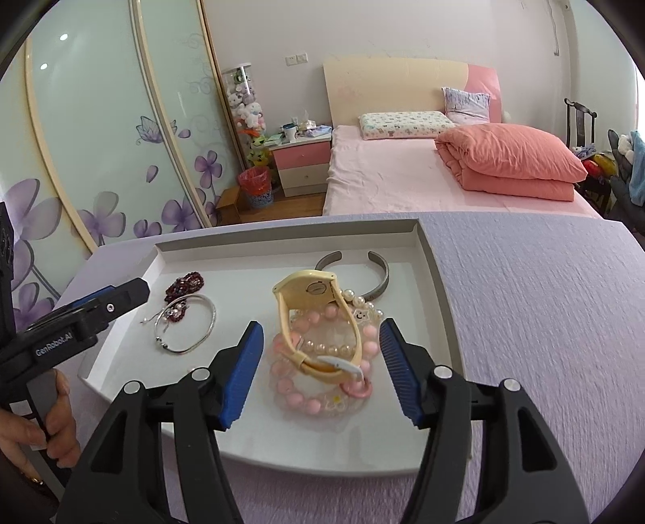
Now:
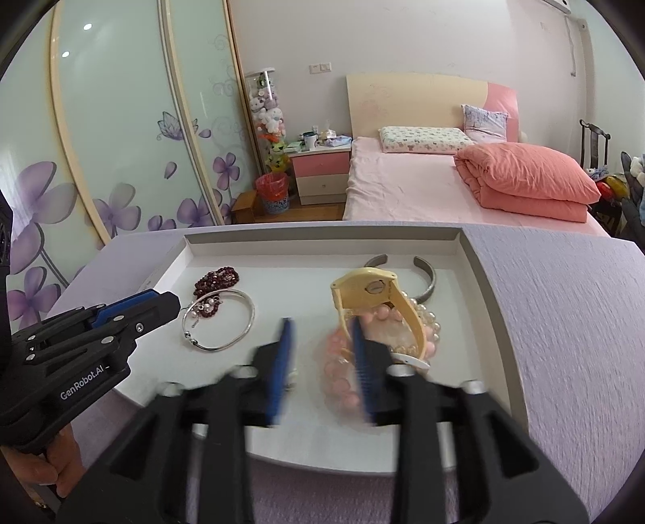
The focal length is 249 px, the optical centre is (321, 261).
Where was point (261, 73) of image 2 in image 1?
[237, 69]
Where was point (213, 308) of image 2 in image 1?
[180, 313]
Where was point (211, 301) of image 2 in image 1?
[178, 306]
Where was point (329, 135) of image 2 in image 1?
[308, 126]
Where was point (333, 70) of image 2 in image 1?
[310, 60]
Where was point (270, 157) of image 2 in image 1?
[252, 152]
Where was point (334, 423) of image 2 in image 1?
[282, 419]
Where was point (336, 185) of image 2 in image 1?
[318, 175]
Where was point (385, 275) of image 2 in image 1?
[324, 277]
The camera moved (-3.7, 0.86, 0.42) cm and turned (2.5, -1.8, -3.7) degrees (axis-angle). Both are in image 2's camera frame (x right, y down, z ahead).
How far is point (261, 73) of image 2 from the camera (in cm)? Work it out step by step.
Same point in image 1: (237, 69)
Lens distortion: too large to triangulate
Depth ≈ 151.1 cm
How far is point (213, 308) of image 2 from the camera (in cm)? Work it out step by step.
Same point in image 1: (180, 313)
Lens distortion: too large to triangulate
Depth ≈ 21.9 cm
